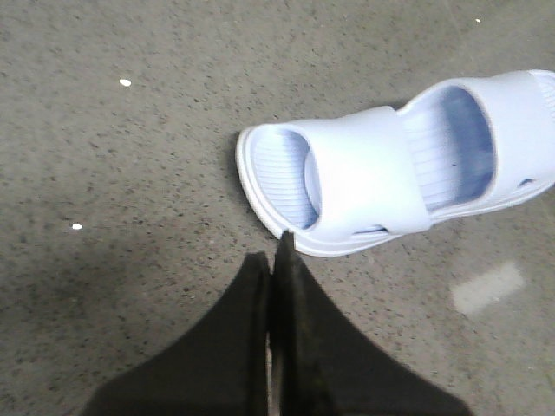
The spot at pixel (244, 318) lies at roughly 8.4 centimetres from the camera.
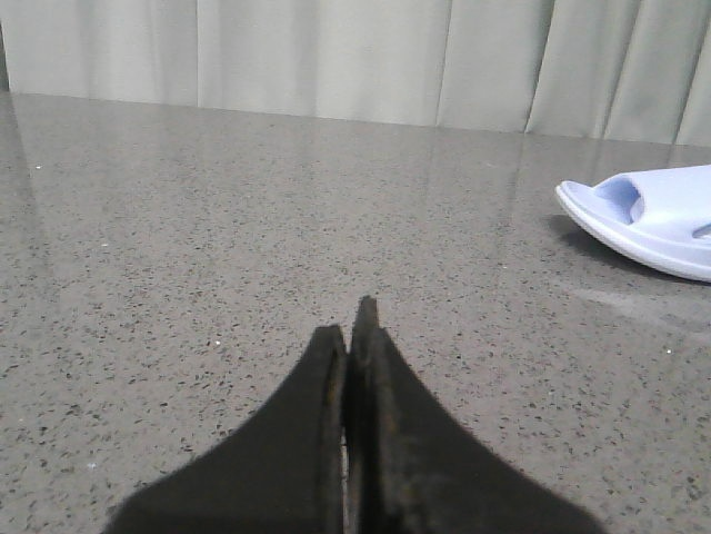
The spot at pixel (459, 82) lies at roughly 69.6 centimetres from the camera.
